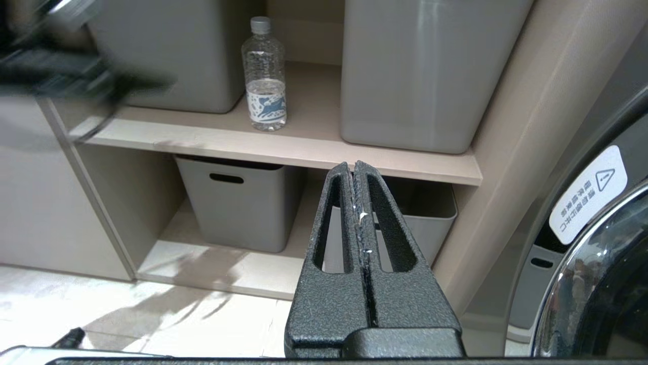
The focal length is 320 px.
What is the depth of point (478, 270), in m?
0.598
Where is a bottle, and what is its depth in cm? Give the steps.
Location: (265, 76)
Opposite edges: (244, 75), (284, 73)
Span in the image = sqrt((284 - 244)^2 + (75 - 73)^2) = 40 px
Physical span ≈ 6.9 cm
Distance = focal length * physical span / span in the image = 320 * 6.9 / 40 = 55.2 cm
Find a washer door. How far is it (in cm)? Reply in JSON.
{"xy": [598, 283], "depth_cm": 28.2}
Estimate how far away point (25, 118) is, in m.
0.521
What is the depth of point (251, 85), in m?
0.553
